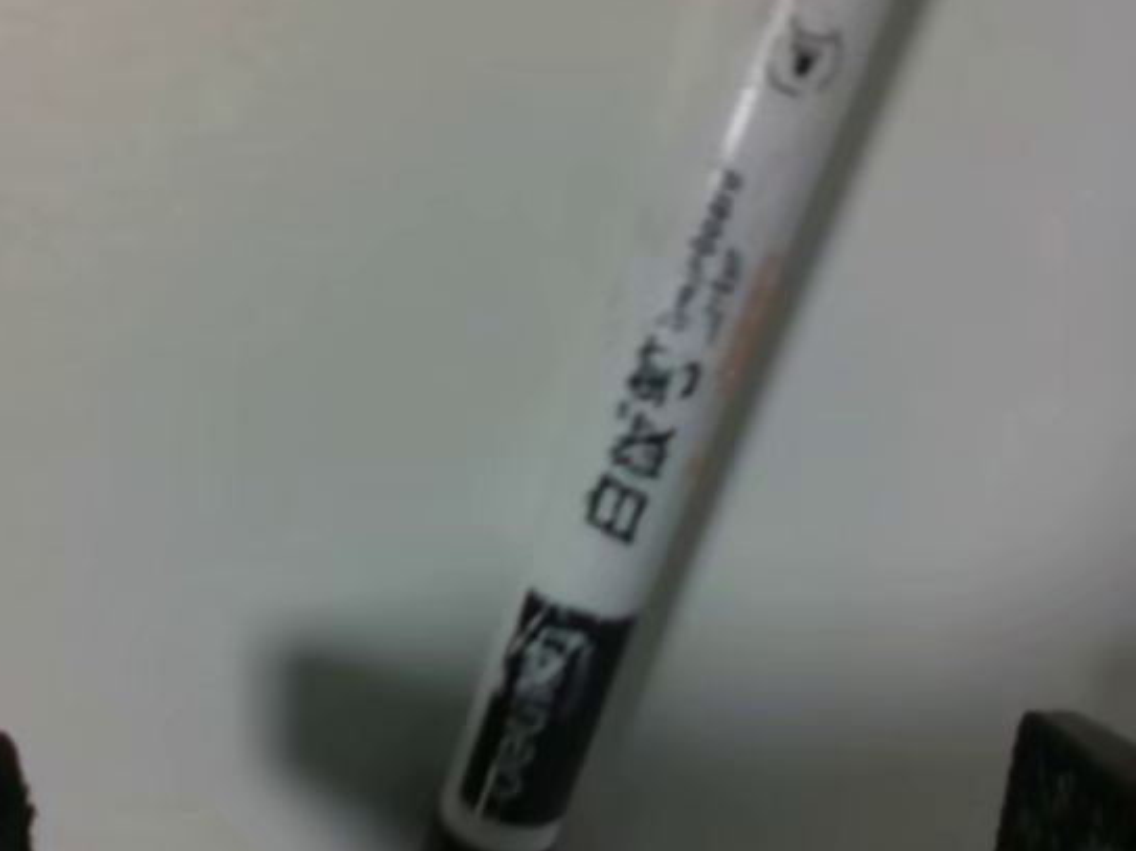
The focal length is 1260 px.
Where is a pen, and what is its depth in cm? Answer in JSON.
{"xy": [701, 287], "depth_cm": 12.3}
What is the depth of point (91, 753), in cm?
16.2
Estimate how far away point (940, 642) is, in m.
0.149
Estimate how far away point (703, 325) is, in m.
0.124
